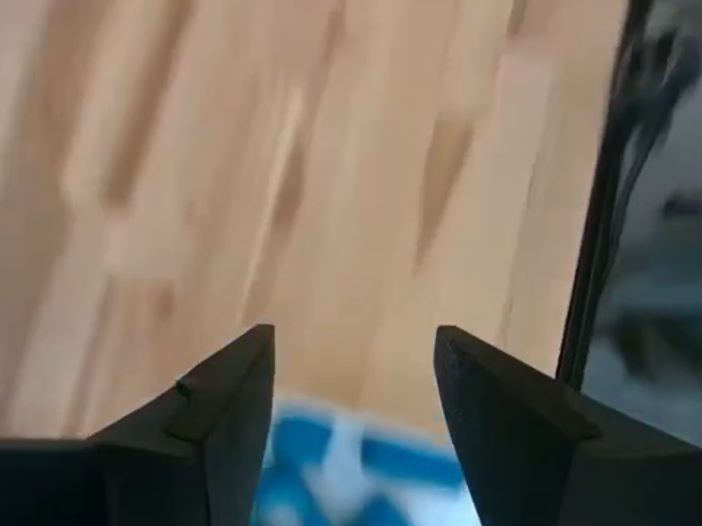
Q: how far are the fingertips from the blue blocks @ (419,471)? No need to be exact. I'd put it at 24cm.
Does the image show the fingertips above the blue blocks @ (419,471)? Yes.
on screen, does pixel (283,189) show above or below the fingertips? In the photo, pixel (283,189) is above the fingertips.
